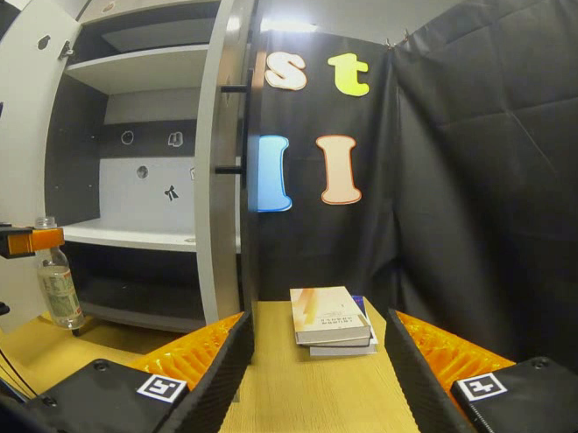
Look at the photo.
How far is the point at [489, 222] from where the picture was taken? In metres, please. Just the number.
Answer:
0.677
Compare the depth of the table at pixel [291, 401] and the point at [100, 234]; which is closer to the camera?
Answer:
table at pixel [291, 401]
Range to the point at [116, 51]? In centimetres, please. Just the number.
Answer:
63.5
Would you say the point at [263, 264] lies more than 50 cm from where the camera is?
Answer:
yes
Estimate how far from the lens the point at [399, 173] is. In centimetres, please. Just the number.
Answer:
112.9
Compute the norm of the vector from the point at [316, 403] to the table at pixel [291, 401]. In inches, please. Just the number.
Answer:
2.0
